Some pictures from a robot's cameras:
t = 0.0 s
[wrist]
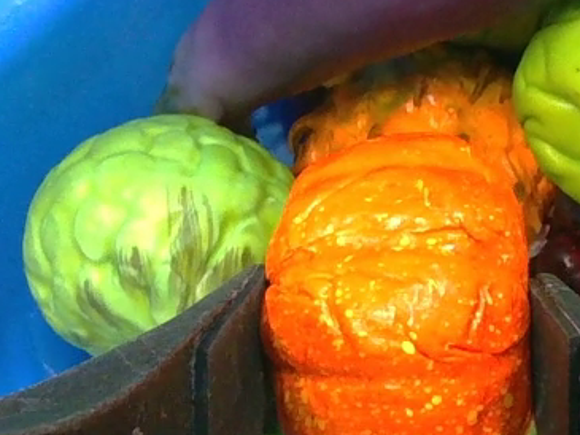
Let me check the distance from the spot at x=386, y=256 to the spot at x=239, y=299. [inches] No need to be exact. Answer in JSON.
{"answer_in": 1}
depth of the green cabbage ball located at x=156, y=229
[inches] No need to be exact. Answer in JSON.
{"answer_in": 6}
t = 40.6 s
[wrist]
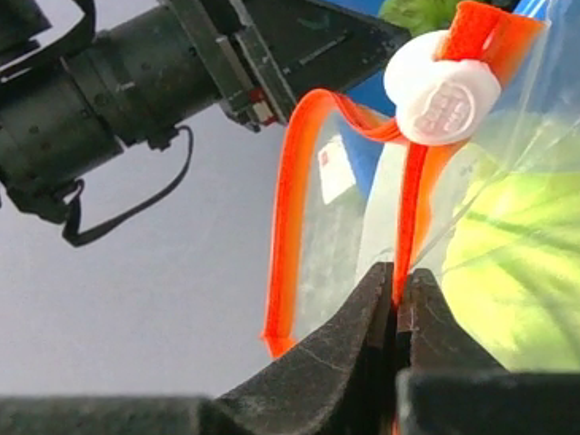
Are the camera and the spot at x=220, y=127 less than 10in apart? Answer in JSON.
{"answer": false}
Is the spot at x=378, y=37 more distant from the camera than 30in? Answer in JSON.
{"answer": false}
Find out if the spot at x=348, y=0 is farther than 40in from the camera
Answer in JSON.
{"answer": false}
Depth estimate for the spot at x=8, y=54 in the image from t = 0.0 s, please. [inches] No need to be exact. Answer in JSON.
{"answer_in": 7}
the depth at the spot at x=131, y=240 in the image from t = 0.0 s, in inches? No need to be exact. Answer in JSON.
{"answer_in": 6}
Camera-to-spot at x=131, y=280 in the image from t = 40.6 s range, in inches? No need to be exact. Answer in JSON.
{"answer_in": 30}
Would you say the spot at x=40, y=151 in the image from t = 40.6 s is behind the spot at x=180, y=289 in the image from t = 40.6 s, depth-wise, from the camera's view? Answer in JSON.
{"answer": false}
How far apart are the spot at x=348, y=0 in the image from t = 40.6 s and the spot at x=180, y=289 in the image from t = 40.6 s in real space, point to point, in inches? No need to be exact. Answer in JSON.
{"answer_in": 15}
